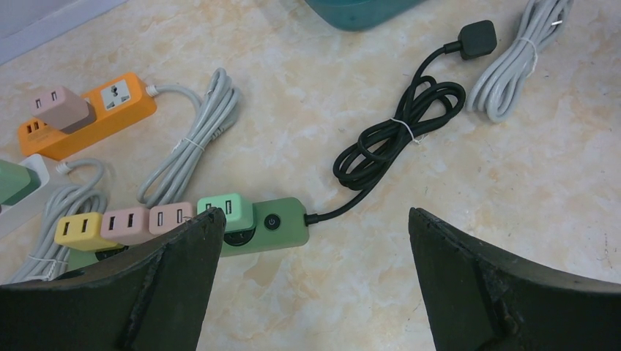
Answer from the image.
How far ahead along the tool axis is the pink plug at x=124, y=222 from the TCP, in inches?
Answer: 2.6
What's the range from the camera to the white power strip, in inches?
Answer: 14.2
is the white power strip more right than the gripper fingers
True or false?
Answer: false
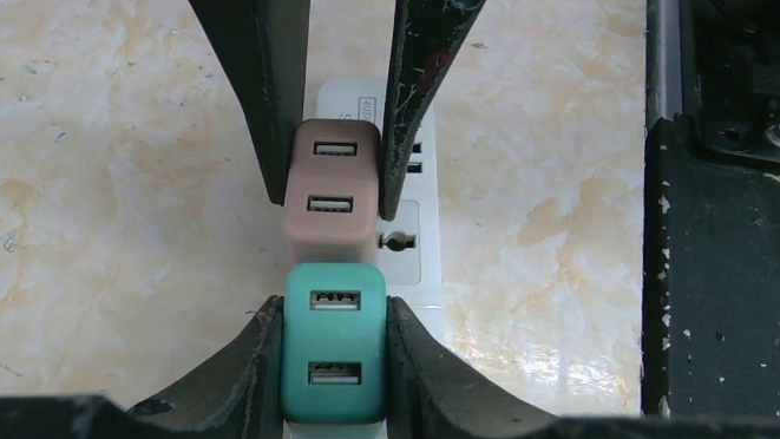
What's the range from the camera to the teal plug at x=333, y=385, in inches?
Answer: 4.6
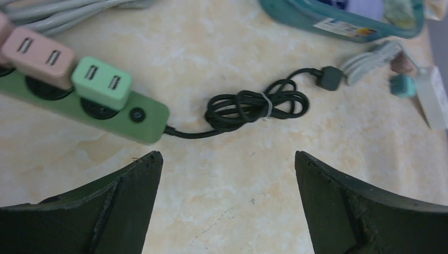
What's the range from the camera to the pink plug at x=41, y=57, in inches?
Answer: 6.5
